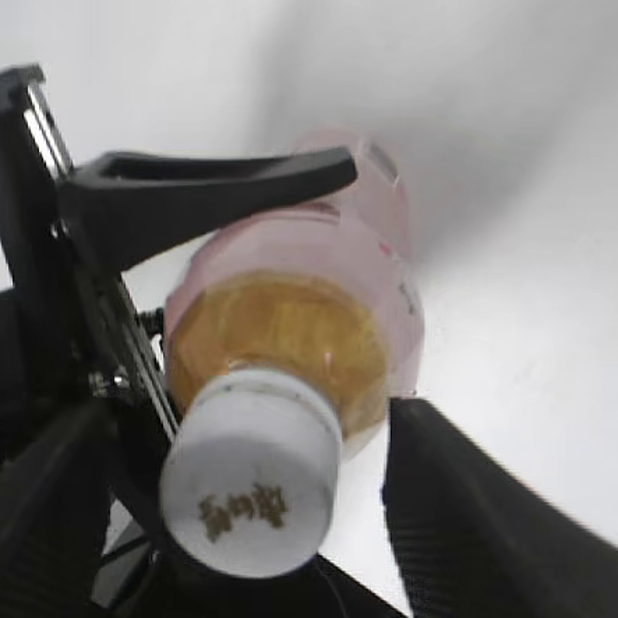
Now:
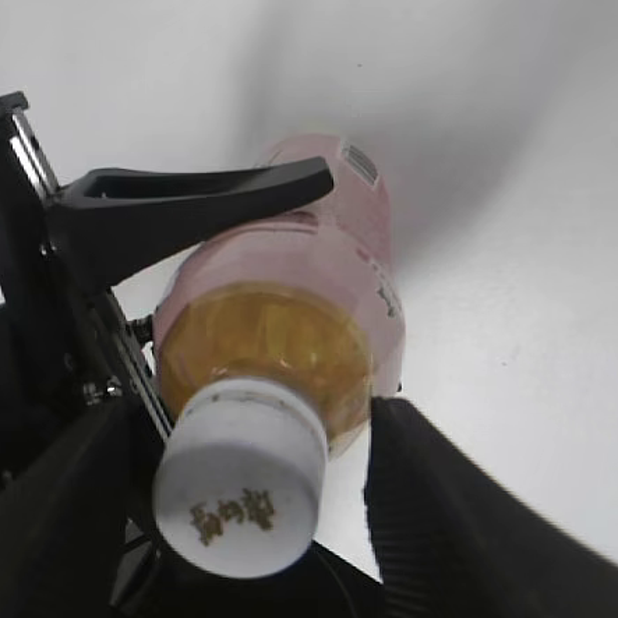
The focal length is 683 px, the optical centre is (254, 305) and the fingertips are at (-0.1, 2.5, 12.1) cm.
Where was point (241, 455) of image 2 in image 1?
[254, 449]
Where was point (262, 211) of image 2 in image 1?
[282, 199]
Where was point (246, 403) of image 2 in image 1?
[260, 395]
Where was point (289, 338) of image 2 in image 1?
[306, 331]
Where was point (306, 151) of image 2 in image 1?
[325, 146]
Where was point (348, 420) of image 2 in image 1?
[364, 420]
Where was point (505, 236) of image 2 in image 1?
[525, 243]
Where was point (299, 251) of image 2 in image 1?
[319, 242]
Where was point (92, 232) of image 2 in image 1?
[106, 213]
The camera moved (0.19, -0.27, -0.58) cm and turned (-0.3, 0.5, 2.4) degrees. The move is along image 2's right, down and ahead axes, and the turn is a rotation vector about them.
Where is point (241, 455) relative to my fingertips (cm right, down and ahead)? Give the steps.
Match in image 1: (254, 449)
Lens distortion: small
Corrected for the turn = (254, 449) rotated by (0.3, -0.5, -2.4) degrees = (254, 445)
Disparity in x = 254 - 241 = 13 px
Pixels from centre = 254 - 254 = 0 px
Depth = (focal length * move right - pixels from centre * move ahead) / disparity = (683 * 0.19 - 0 * (-0.58)) / 13 = (129.77 - 0) / 13 = 129.77 / 13 = 10.0 cm
Right of the camera = (x - centre x) * depth / focal length = (241 - 254) * 10.0 / 683 = -0.2 cm
Down from the camera = (y - centre y) * depth / focal length = (455 - 305) * 10.0 / 683 = 2.2 cm
From the fingertips = (right, down, depth) - fingertips = (-0.2, 2.2, 10.0) - (-0.1, 2.5, 12.1) = (-0.1, -0.3, -2.1) cm
Between the fingers? maybe
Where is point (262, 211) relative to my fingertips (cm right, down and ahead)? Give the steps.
Match in image 1: (282, 199)
Lens distortion: small, but there's too little parallax to triangulate reliably
Estimated depth ~ 16.9 cm
Right of the camera = (x - centre x) * depth / focal length = (262 - 254) * 16.9 / 683 = 0.2 cm
Down from the camera = (y - centre y) * depth / focal length = (211 - 305) * 16.9 / 683 = -2.3 cm
From the fingertips = (right, down, depth) - fingertips = (0.2, -2.3, 16.9) - (-0.1, 2.5, 12.1) = (0.3, -4.8, 4.8) cm
Between the fingers? no
